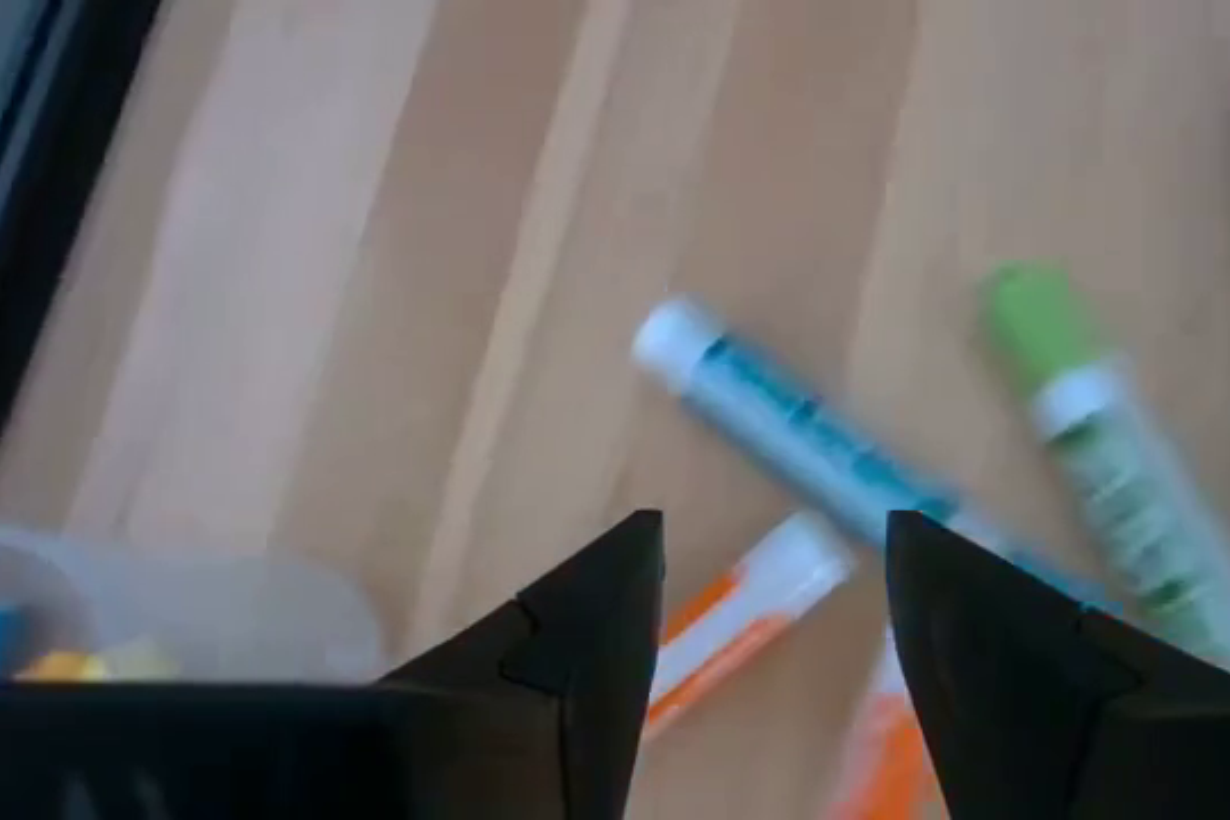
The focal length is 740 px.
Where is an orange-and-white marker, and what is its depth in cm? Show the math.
Pixel: (798, 566)
Edges: (704, 593), (755, 652)
Span in the image = sqrt((755 - 704)**2 + (652 - 593)**2) = 78 px
Physical span ~ 1.6 cm
Depth = focal length * physical span / span in the image = 740 * 1.6 / 78 = 15.2 cm
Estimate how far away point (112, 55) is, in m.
0.233
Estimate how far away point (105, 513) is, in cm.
21.0
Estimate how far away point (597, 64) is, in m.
0.208
